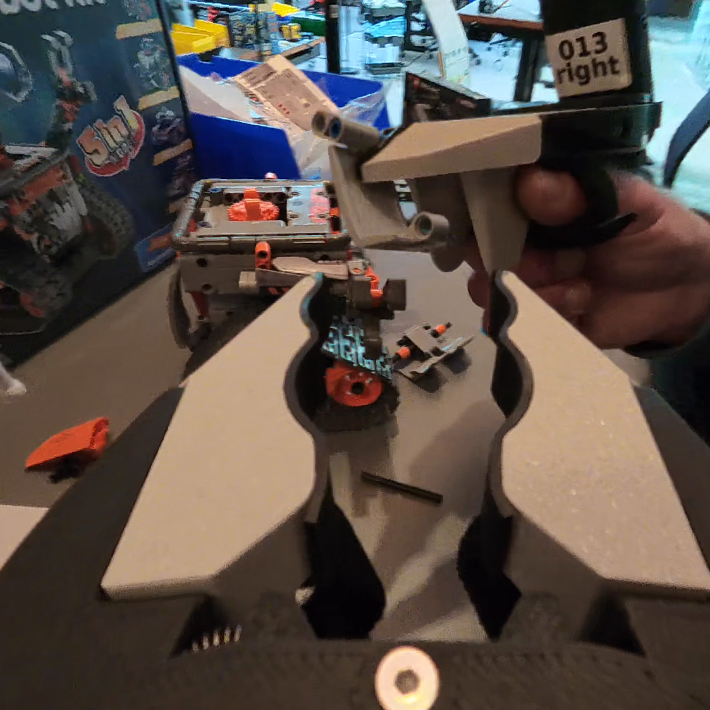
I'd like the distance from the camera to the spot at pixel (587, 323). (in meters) 0.24
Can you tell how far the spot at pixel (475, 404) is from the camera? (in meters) 0.34
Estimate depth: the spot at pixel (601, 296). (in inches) 9
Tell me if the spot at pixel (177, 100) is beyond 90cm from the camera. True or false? false
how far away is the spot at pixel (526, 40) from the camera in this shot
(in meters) 2.39
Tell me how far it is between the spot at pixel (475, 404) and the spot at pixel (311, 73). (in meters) 0.49
